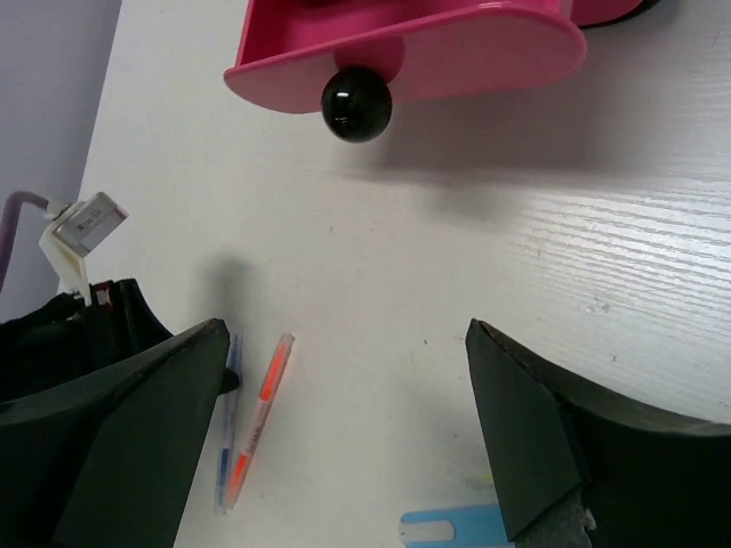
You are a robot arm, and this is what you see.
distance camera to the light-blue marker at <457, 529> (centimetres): 22.6
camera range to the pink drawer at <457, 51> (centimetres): 16.1
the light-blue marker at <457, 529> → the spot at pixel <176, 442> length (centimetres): 17.3
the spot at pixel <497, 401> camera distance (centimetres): 11.9
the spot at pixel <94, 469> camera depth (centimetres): 7.6
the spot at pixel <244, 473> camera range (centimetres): 35.6
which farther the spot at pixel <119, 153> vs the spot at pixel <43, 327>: spot at pixel <119, 153>
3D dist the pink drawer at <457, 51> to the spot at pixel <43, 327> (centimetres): 29.5
